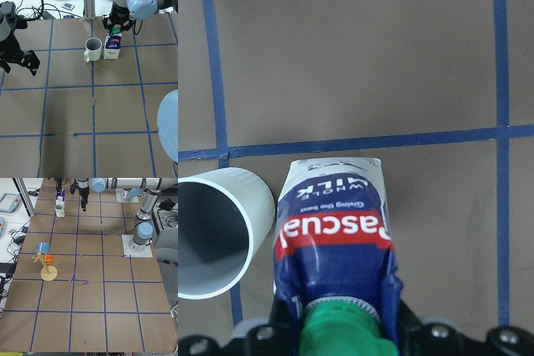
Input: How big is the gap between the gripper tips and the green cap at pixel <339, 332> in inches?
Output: 1.6 inches
